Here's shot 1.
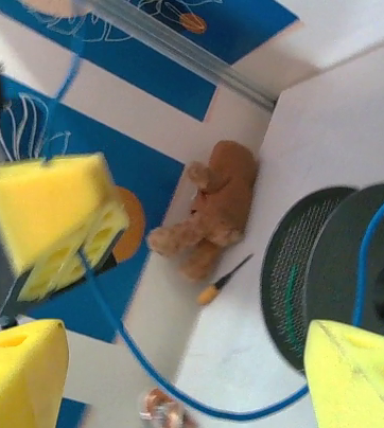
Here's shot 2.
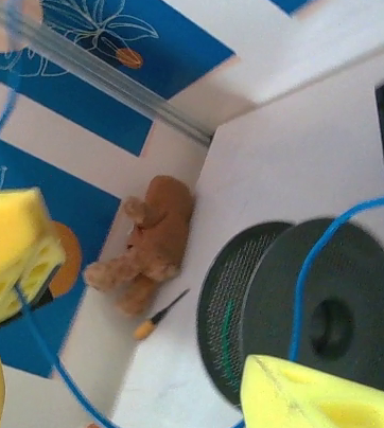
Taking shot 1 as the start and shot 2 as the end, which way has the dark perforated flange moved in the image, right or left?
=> left
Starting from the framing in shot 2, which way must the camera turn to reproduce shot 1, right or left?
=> left
